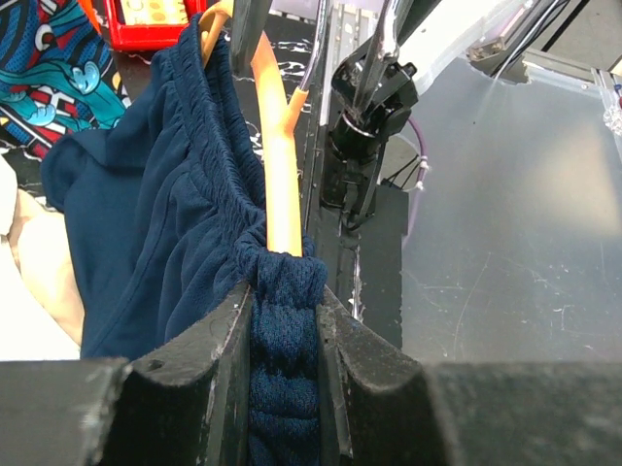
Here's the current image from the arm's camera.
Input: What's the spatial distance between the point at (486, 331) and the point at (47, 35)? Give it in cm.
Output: 55.2 cm
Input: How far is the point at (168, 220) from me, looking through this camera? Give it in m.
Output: 0.202 m
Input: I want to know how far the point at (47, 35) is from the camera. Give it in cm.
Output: 38.0 cm
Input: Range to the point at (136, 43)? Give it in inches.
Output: 20.2 in
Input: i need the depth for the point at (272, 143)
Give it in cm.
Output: 13.5 cm
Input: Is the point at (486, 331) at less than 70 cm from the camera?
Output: Yes
